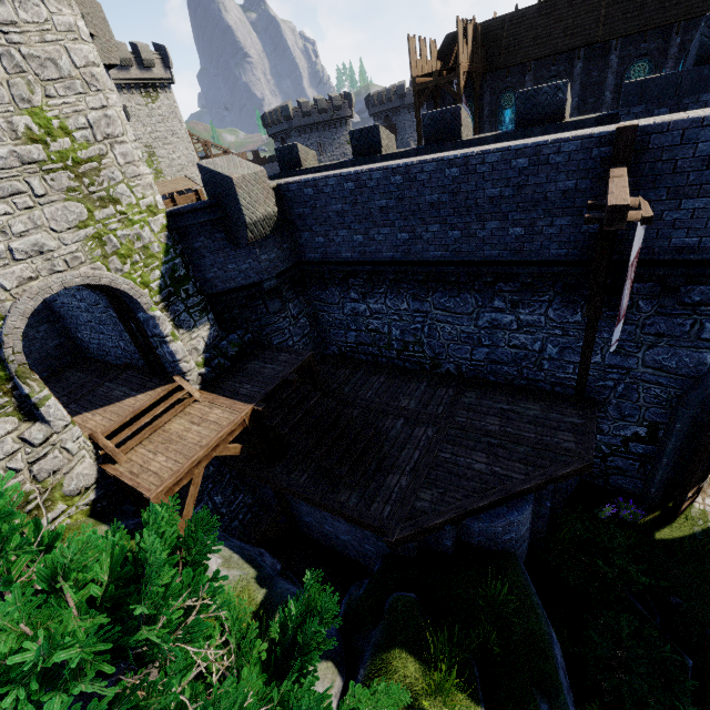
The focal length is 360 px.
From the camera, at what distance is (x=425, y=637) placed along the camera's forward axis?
23.0 feet

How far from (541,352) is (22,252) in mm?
13101

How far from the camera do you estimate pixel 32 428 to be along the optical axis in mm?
7875

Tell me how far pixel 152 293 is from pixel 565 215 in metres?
10.6

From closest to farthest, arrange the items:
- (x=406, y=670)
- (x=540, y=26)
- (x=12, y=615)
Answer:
(x=12, y=615)
(x=406, y=670)
(x=540, y=26)

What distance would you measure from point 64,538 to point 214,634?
18.4ft

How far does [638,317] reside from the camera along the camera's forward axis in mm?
8820

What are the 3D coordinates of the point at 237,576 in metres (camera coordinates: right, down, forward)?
(-2.76, 5.22, 8.38)

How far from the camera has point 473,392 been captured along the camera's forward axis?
462 inches

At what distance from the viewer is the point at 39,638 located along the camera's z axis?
5.49 feet

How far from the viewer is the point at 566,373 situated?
10.5m

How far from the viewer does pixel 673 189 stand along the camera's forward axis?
6.91 meters

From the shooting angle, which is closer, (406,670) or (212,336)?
(406,670)

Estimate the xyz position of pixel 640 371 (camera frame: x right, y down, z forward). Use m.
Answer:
(7.61, 0.43, 9.46)

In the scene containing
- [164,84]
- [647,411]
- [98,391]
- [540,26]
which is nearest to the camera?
[647,411]

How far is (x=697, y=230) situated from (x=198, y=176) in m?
49.6

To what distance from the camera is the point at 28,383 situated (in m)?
7.71

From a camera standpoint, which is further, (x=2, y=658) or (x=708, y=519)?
(x=708, y=519)

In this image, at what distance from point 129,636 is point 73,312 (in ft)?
48.4

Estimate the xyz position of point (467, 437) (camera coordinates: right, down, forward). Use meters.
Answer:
(3.23, 2.37, 10.19)

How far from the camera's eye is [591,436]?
937 cm

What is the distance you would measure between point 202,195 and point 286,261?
16.5 feet

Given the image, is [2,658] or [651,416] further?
[651,416]
